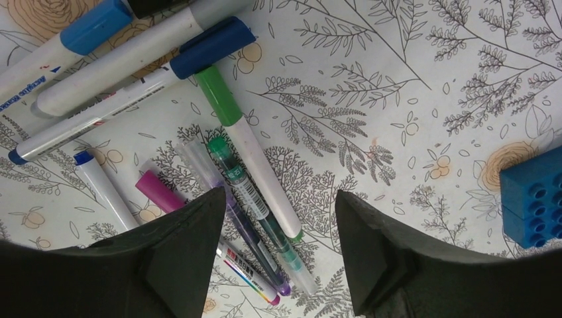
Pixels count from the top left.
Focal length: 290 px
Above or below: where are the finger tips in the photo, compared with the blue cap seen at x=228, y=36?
Below
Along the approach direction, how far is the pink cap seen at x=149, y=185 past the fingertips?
1.2 cm
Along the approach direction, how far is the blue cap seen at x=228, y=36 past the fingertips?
4.7 cm
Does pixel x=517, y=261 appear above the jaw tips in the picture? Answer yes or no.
No
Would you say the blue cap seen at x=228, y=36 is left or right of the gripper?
Left
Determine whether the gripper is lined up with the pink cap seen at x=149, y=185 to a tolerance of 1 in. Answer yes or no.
No
